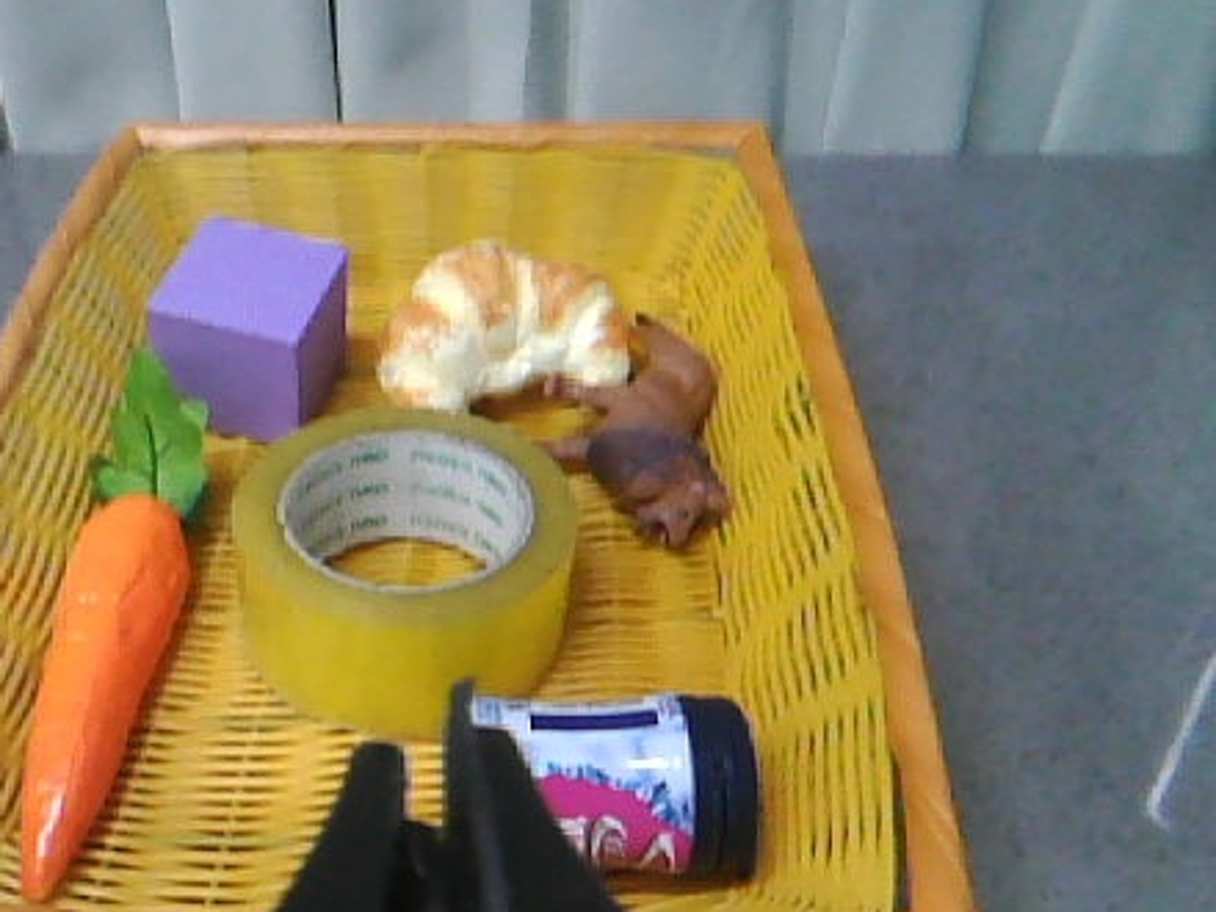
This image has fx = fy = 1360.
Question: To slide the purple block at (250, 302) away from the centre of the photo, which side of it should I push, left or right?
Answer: Right

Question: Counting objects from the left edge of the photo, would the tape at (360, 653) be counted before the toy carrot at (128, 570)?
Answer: No

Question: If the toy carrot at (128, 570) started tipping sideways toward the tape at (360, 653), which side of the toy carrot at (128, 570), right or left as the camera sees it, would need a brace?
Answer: Right

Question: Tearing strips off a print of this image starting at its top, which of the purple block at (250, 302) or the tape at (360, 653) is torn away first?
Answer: The purple block

